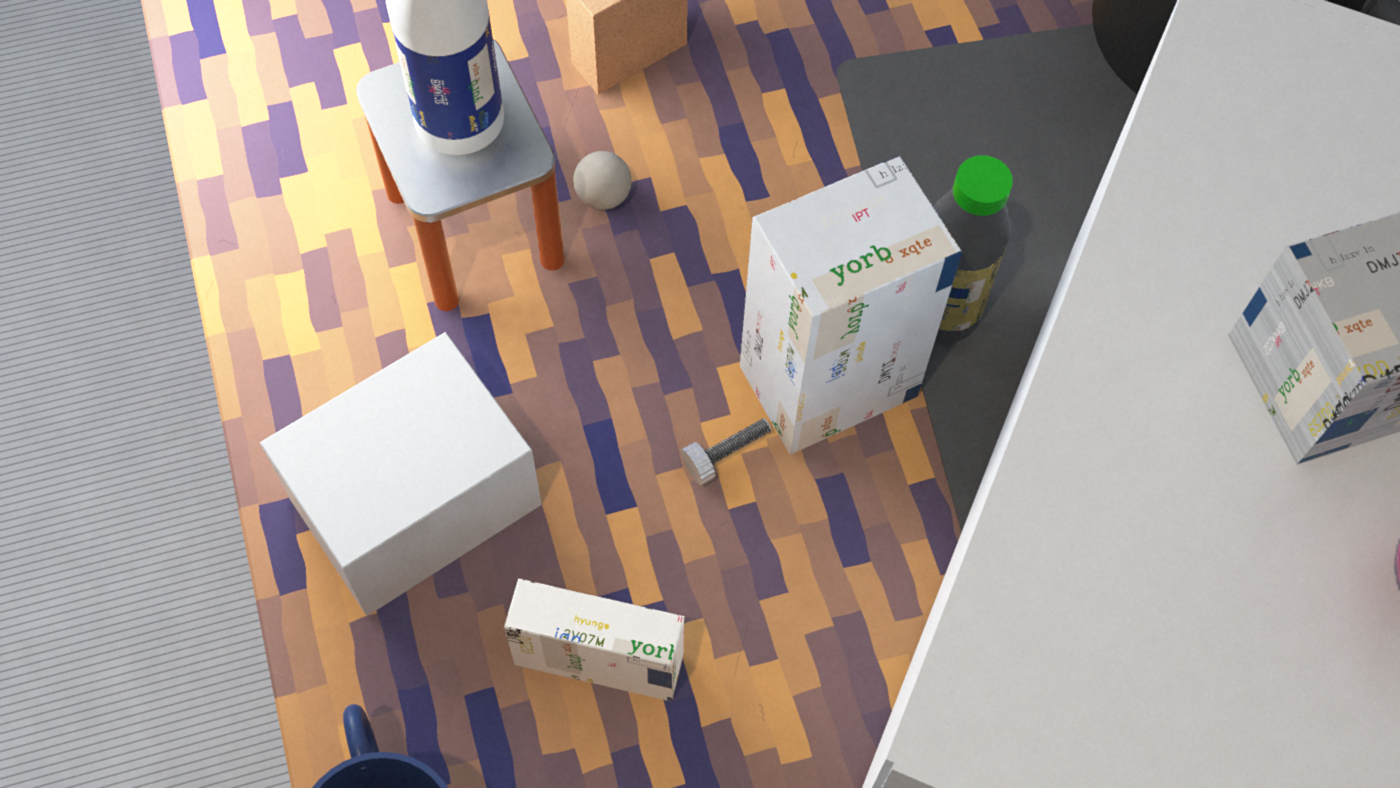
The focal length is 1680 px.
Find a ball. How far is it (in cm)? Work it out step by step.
Location: (602, 180)
Endpoints: (582, 159), (623, 200)
Size in the image = sqrt((623 - 582)^2 + (200 - 159)^2) = 58 px
True size: about 3.5 cm
Distance = focal length * true size / size in the image = 1680 * 3.5 / 58 = 101.4 cm
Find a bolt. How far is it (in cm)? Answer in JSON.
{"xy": [721, 450], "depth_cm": 97.3}
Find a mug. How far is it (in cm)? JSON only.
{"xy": [375, 763], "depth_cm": 83.0}
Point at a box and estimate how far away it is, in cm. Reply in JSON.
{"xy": [844, 302], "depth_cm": 84.0}
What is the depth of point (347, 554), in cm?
87.5
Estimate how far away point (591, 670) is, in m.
0.905
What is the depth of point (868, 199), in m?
0.866
